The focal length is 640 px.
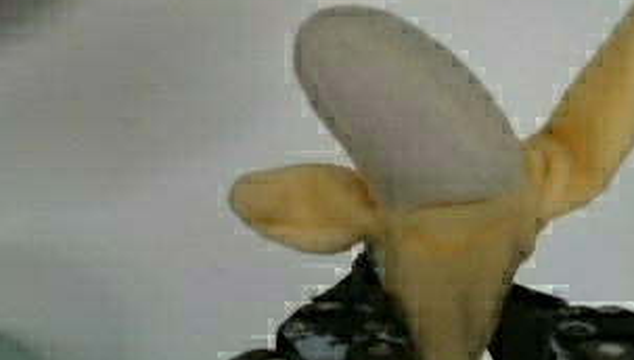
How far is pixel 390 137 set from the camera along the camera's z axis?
15.4cm

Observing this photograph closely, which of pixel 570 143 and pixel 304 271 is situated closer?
pixel 570 143

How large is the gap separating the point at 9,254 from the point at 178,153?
4.53 inches

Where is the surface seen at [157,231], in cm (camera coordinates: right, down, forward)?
(-9.1, 2.9, 36.9)

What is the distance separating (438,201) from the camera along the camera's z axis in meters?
0.154

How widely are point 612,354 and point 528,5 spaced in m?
0.297

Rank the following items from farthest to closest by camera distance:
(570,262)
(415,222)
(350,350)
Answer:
(570,262) > (415,222) > (350,350)

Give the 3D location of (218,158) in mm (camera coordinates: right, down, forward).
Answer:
(-57, -13, 370)

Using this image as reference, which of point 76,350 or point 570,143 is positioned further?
point 76,350

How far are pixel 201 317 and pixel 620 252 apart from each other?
0.238 meters

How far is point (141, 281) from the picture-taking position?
368 millimetres

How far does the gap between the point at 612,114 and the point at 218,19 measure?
260 millimetres

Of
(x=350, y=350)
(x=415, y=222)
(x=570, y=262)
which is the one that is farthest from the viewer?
(x=570, y=262)

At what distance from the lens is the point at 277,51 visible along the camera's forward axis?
1.224 feet

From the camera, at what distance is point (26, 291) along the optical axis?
372 mm

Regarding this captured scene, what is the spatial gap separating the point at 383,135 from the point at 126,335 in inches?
10.47

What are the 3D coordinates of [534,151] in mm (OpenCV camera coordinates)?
(53, -7, 160)

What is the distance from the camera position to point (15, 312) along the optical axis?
14.63 inches

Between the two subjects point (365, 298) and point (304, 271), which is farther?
point (304, 271)

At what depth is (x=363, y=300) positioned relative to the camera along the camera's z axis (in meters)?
0.142

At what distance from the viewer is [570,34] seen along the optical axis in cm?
37.3

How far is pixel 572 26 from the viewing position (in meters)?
0.373

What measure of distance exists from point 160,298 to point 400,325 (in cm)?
25.5
